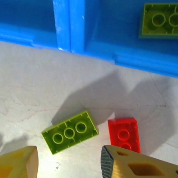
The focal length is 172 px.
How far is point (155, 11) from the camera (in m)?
0.180
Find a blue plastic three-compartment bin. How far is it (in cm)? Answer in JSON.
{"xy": [62, 24], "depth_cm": 13.8}
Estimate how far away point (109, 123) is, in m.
0.195
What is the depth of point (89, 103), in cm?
22.1
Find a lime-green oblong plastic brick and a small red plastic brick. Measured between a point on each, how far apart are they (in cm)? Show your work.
Lime-green oblong plastic brick: pixel (70, 137), depth: about 20.6 cm
Small red plastic brick: pixel (123, 134), depth: about 19.6 cm
Difference across the image: about 6.2 cm
Depth difference = 20.6 - 19.6 = 1.0 cm
Distance = sqrt(difference across the image^2 + depth difference^2) = sqrt(6.2^2 + 1.0^2) = 6.3 cm
